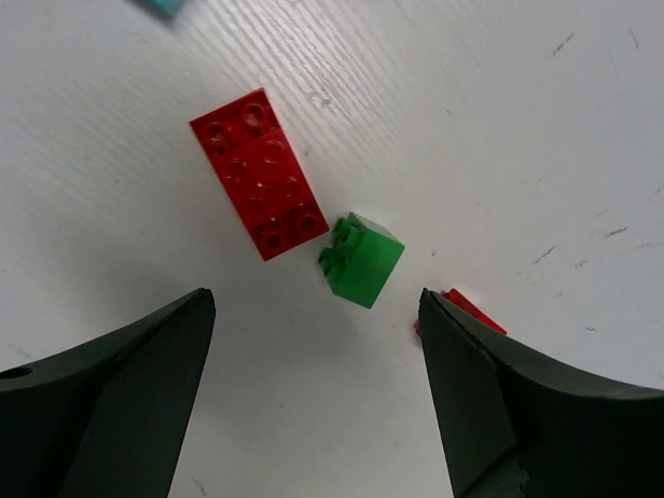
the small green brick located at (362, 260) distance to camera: 6.9 inches
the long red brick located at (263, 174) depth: 6.6 inches
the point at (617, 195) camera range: 8.9 inches
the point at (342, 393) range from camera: 9.1 inches
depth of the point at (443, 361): 4.6 inches
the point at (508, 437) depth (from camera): 2.9 inches
